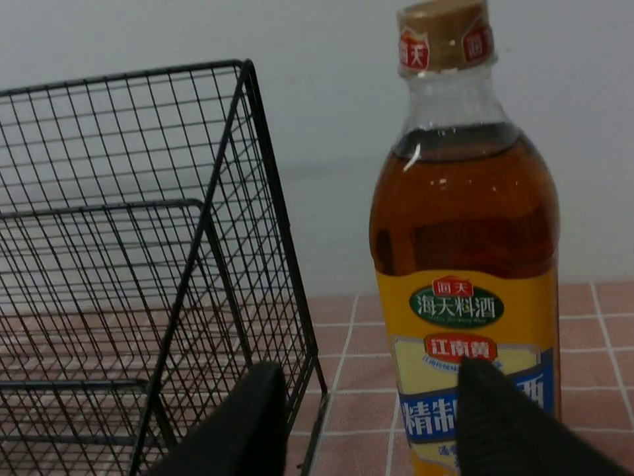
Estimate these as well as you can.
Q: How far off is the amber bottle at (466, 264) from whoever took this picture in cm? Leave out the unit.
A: 24.8
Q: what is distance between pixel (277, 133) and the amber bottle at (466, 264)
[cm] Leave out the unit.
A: 27.2
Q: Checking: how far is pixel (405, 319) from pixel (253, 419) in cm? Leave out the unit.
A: 19.0
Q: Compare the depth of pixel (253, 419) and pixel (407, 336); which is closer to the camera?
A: pixel (253, 419)
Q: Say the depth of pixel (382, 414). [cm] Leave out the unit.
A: 43.2
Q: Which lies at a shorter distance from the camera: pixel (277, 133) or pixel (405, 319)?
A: pixel (405, 319)
